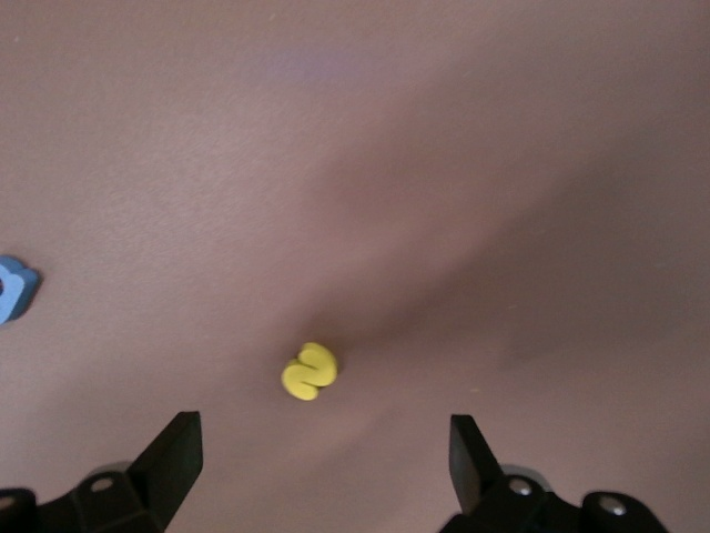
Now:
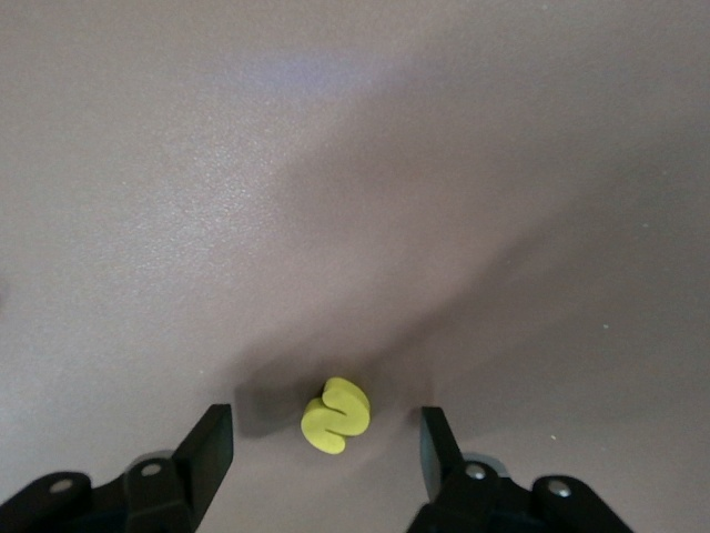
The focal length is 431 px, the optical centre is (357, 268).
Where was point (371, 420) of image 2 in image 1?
[338, 373]
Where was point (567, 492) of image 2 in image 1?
on the gripper
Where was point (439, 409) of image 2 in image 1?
on the gripper
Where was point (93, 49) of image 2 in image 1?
[127, 87]
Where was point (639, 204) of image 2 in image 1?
[534, 216]
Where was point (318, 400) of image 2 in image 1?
[296, 359]
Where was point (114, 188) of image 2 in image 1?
[140, 193]
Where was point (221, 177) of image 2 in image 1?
[224, 187]
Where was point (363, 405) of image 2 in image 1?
[331, 362]
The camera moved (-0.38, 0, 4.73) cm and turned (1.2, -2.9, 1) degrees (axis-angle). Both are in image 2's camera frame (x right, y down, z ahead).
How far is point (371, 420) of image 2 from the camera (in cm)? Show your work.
Match in image 1: (338, 373)
Lens distortion: small
Corrected for the turn = (338, 373) rotated by (-1.2, 2.9, -1) degrees = (362, 383)
Disparity in y = 383 - 420 = -37 px
Pixels from centre = 383 - 268 = 115 px
Depth = (focal length * move down - pixels from centre * move ahead) / disparity = (431 * 0 - 115 * 4.73) / (-37) = (0 - 543.95) / (-37) = -543.95 / (-37) = 14.7 cm
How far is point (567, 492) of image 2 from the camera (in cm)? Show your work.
Match in image 1: it moves with the camera, so can't triangulate
Estimated depth: about 9.9 cm
